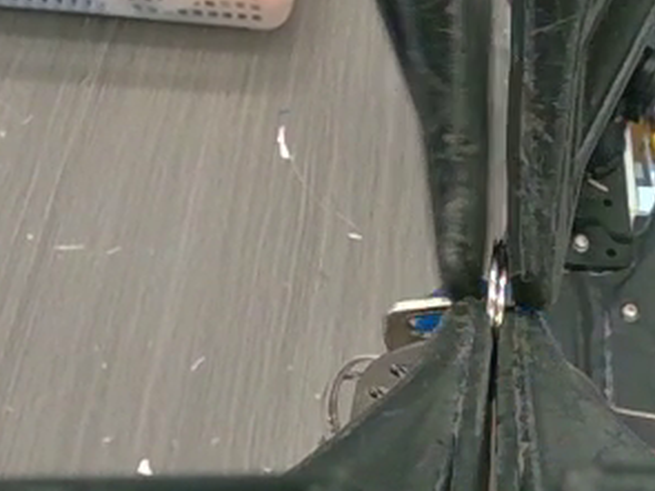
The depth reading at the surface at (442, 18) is 130 millimetres.
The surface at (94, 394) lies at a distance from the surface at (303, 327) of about 118 millimetres.
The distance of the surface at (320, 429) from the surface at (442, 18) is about 430 millimetres.
